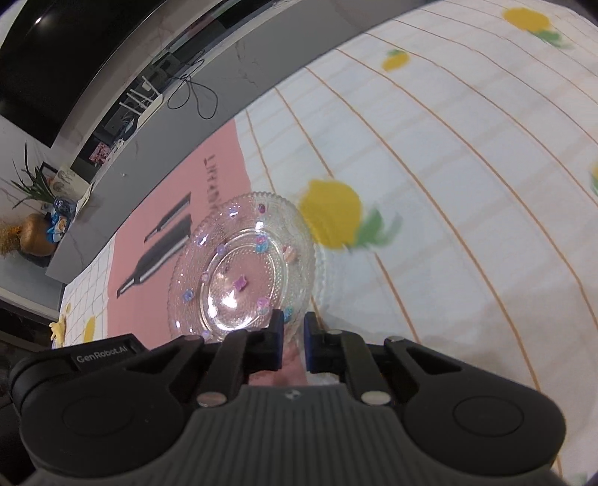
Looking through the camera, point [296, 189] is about 21.9 cm away.
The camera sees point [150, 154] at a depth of 121.7 cm.
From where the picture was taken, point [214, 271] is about 19.8 cm away.
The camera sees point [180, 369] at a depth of 6.7 cm.
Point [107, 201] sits 133.3 cm from the camera.
